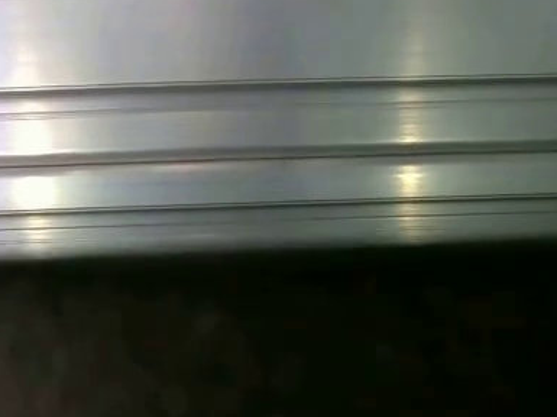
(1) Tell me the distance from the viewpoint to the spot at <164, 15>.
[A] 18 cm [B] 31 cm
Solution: [A]
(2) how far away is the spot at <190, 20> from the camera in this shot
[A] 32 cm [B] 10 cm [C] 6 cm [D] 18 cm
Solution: [D]
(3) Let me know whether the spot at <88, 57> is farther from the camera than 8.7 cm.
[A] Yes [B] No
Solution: [A]
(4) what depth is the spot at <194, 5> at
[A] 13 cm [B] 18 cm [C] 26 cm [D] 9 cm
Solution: [B]
